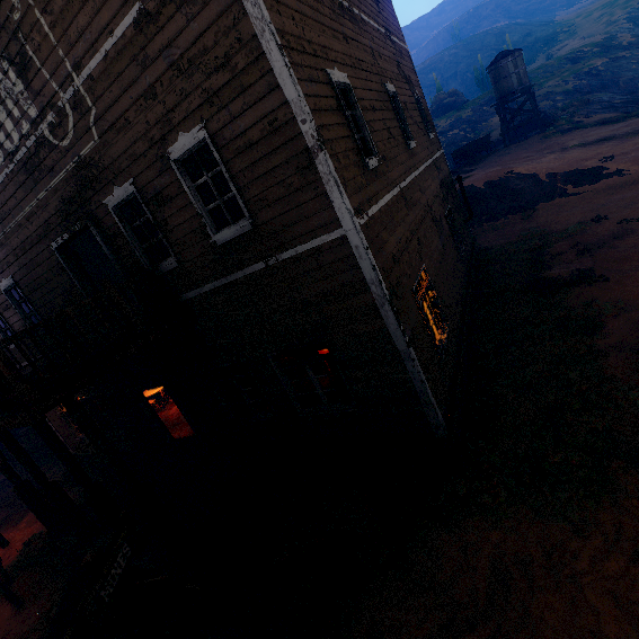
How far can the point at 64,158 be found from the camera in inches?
268

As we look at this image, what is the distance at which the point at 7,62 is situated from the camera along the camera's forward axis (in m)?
6.24

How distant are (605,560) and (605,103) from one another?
39662 mm

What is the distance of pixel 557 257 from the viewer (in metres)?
12.6

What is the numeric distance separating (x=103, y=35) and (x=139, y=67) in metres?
0.76

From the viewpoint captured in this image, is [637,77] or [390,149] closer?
[390,149]

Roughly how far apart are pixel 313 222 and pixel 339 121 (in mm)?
1807

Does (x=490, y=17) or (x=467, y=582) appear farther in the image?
(x=490, y=17)

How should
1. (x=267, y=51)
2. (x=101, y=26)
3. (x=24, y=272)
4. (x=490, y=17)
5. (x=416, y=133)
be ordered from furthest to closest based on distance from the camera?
(x=490, y=17) > (x=416, y=133) > (x=24, y=272) > (x=101, y=26) > (x=267, y=51)

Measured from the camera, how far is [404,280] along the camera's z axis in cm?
657

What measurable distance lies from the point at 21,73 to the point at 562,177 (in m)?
22.1

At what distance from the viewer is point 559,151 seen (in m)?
22.7

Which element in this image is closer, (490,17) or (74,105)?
(74,105)

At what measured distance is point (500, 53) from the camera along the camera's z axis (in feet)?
90.6

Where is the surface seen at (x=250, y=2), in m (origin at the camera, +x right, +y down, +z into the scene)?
(-0.85, -3.95, 4.34)

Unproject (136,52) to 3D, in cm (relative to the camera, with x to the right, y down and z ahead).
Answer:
(-273, -401, 521)

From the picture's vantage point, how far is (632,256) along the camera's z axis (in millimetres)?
10881

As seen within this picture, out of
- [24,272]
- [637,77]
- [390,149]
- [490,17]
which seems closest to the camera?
[390,149]

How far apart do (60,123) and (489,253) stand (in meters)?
15.9

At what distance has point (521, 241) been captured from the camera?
16.0 m

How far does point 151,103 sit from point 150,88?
20 centimetres

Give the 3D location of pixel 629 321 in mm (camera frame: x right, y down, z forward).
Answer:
(7182, 31, 8513)

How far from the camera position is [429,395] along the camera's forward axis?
6.19m
